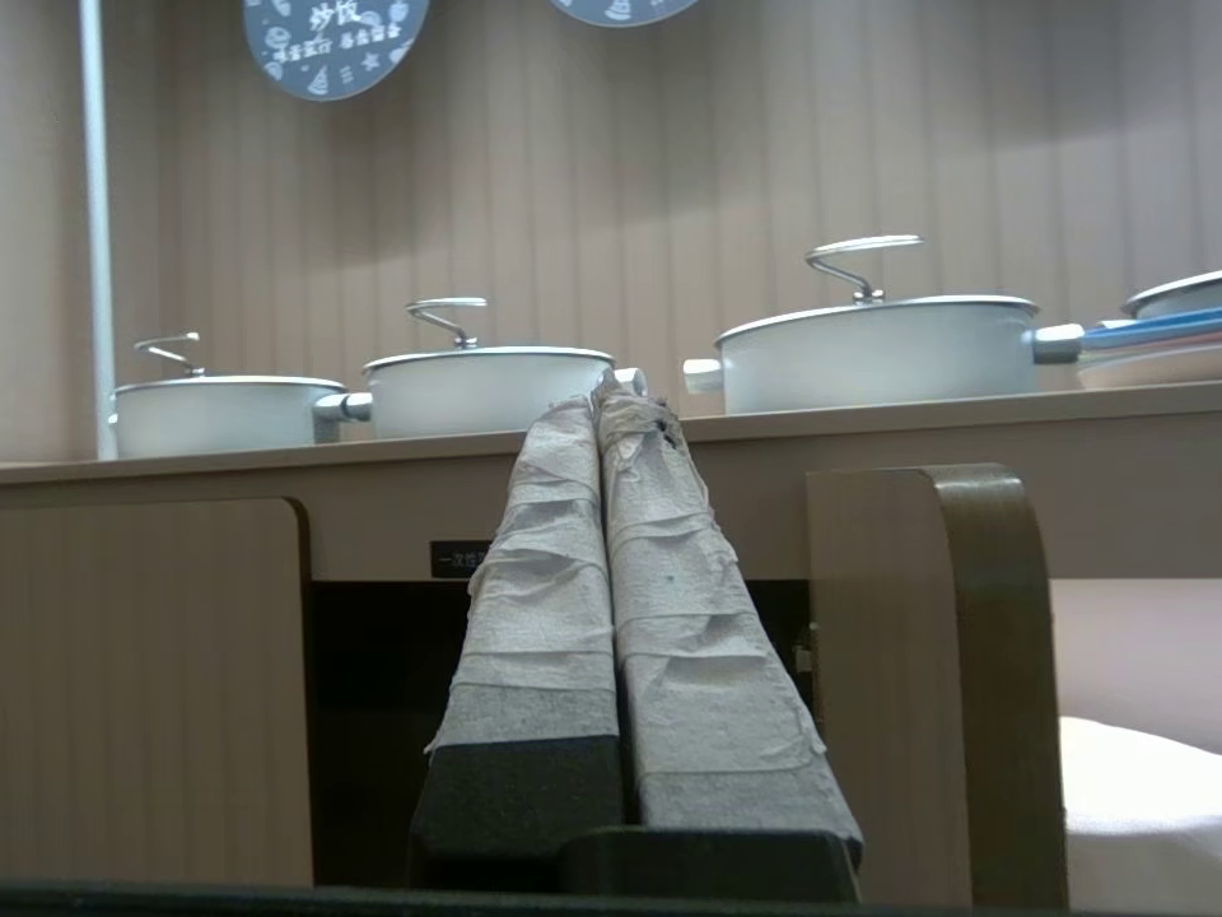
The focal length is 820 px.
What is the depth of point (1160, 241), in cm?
102.6
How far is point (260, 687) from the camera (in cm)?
69.4
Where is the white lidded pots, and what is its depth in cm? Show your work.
Location: (486, 387)
Edges: (364, 372), (610, 356)
Apparent size = √((610 - 364)² + (372 - 356)²) = 247 px
Physical size ≈ 30.2 cm
Distance = focal length × physical size / apparent size = 820 × 30.2 / 247 = 100.3 cm
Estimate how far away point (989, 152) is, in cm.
109.3
